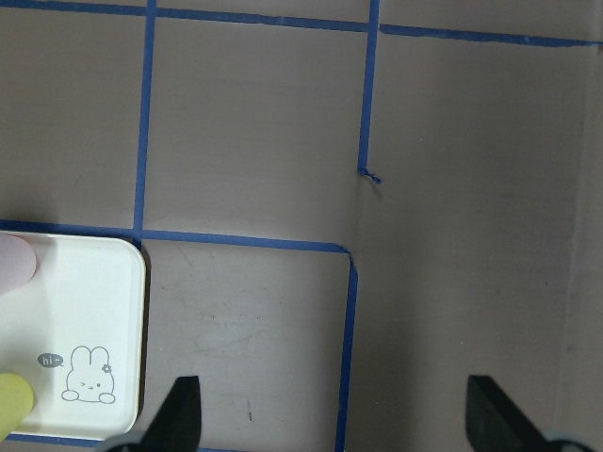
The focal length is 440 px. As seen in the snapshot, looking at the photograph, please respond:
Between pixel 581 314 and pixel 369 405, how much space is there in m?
0.256

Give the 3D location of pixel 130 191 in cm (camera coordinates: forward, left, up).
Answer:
(47.6, 18.9, 4.0)

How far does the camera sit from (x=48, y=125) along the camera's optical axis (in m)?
0.474

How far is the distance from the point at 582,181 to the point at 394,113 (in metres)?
0.220

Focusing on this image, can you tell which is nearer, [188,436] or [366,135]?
[188,436]

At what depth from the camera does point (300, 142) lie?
1.559 ft

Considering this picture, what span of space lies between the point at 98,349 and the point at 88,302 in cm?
5.3

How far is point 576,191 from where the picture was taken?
0.478 m

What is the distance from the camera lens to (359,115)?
18.68 inches

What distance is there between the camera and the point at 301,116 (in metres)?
0.474

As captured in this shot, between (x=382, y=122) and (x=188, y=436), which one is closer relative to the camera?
(x=188, y=436)

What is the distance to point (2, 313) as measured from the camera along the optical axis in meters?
0.479

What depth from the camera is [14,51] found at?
1.548ft

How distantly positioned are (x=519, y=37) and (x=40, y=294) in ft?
1.945

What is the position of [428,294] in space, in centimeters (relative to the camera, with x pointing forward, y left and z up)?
(48.1, -13.7, -7.3)

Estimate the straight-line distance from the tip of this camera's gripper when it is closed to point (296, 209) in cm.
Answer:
32.7

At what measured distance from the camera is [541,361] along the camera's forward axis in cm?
48.4

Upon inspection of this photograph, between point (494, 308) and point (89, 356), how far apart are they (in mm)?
449

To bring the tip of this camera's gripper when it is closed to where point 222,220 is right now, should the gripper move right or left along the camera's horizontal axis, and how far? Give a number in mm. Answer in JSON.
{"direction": "left", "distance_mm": 101}

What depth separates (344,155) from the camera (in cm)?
47.6

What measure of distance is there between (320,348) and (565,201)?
12.36 inches

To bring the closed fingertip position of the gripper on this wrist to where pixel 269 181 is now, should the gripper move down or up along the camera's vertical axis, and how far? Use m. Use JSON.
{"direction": "up", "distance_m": 0.108}

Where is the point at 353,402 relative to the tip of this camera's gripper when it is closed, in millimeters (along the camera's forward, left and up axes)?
(324, -43, -136)

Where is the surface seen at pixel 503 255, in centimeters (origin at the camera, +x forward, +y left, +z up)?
(48.0, -21.9, -3.1)
